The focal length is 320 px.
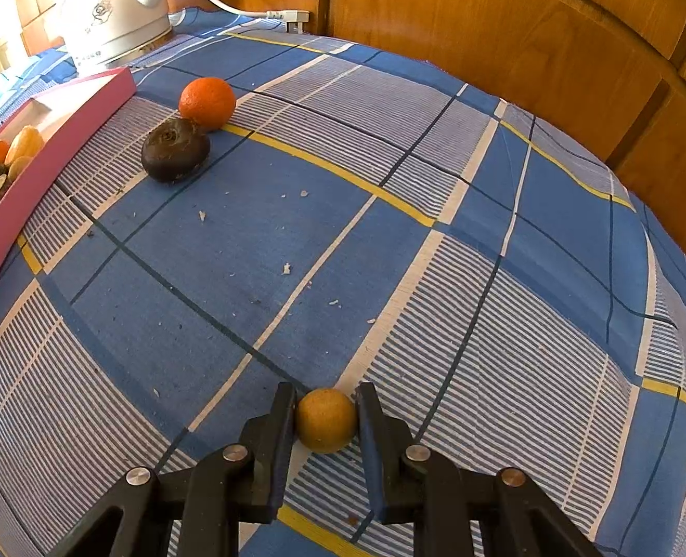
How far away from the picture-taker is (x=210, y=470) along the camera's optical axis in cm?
6.4

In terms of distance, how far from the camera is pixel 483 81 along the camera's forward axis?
288 millimetres

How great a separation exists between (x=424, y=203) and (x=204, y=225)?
121mm

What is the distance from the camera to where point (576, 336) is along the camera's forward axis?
0.147 meters

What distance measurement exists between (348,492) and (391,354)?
6.1cm

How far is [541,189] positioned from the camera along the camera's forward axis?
203 millimetres

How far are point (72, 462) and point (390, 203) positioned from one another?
0.210 m

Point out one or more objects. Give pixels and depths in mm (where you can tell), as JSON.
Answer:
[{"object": "pink box", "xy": [72, 121]}, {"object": "dark fruit", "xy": [175, 149], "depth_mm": 155}, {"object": "small tan fruit", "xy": [325, 420], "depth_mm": 102}, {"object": "bench", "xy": [384, 256], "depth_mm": 156}]

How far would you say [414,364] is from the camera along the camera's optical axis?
131 mm

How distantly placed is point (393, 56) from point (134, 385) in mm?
359

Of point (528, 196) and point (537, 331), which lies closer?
point (537, 331)

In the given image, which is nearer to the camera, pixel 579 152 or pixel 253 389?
pixel 253 389

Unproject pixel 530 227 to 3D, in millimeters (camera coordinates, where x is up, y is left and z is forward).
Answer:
(35, -122, 181)

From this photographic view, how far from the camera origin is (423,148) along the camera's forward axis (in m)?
0.202

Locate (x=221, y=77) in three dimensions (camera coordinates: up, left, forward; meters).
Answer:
(0.186, 0.105, 0.233)

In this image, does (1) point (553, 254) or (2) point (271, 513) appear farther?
(1) point (553, 254)

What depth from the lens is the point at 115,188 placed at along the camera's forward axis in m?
0.161

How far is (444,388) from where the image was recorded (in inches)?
5.00
